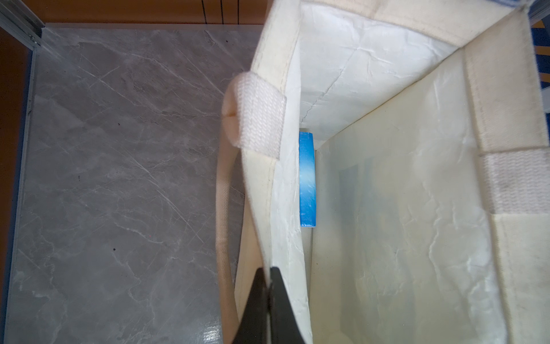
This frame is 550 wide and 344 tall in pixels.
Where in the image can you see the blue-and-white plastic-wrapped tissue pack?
(307,179)

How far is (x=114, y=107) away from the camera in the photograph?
1.161 ft

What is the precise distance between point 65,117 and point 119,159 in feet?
0.390

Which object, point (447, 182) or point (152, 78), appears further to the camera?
point (152, 78)

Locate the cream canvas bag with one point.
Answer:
(387,208)

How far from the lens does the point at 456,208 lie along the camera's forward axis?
164 millimetres

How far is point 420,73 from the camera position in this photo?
0.166 meters

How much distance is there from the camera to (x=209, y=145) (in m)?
0.366

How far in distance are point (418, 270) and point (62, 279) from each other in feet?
1.584

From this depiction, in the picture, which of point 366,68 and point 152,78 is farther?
point 152,78

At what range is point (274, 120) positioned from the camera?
100mm

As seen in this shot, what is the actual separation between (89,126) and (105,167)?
7.8cm

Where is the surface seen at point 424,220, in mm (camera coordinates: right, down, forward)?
(153, 48, 190)

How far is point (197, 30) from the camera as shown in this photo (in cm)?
41.1

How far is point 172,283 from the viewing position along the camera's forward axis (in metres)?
0.313

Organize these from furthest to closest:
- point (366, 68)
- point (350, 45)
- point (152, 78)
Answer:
1. point (152, 78)
2. point (366, 68)
3. point (350, 45)

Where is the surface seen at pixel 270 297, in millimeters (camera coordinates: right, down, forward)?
(0, 46, 73)

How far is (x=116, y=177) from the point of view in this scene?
332mm

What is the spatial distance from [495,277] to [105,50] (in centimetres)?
61.3
